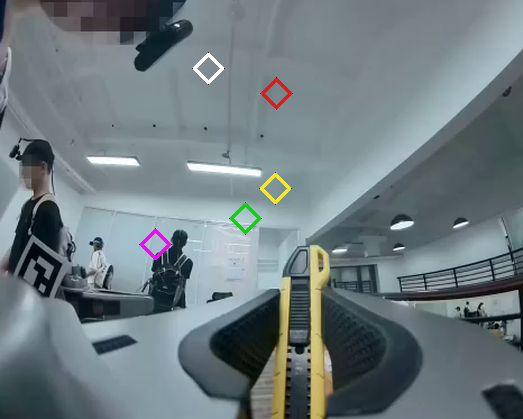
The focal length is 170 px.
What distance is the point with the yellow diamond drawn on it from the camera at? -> Approximately 4.08 meters
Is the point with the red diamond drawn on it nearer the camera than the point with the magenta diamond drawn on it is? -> Yes
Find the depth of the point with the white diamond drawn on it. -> Approximately 2.06 meters
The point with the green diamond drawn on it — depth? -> Approximately 3.78 meters
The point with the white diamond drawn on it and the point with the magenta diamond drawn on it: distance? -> Approximately 3.37 meters
